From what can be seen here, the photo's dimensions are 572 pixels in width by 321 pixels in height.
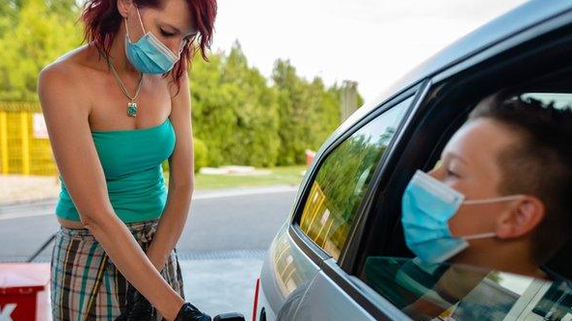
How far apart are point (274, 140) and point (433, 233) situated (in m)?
19.9

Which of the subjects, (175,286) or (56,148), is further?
(175,286)

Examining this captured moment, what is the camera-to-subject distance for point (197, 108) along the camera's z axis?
742 inches

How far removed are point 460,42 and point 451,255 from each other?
352 millimetres

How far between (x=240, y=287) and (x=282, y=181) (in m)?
10.7

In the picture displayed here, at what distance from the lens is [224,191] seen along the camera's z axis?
1301 cm

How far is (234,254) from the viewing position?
6.62 metres

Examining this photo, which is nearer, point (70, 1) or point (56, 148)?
point (56, 148)

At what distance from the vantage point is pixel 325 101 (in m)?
24.0

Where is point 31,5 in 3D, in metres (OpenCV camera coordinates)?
(-7.00, -4.27, 16.92)

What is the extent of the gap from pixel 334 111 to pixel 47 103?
23193 mm

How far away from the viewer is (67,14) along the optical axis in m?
19.3

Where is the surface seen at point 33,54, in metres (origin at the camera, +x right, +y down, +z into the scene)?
(-7.02, -2.95, 17.04)

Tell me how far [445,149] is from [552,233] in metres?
0.22

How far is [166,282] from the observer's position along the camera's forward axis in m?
1.55

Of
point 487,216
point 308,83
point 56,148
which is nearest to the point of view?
point 487,216

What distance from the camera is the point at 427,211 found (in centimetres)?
107

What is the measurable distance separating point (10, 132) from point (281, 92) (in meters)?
9.13

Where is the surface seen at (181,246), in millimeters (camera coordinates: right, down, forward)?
(-1190, 981, 7034)

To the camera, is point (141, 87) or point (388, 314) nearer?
point (388, 314)

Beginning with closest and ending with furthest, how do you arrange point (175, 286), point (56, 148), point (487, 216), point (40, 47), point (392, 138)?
point (487, 216) < point (392, 138) < point (56, 148) < point (175, 286) < point (40, 47)

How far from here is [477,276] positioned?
1.04 metres

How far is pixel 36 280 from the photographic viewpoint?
365cm
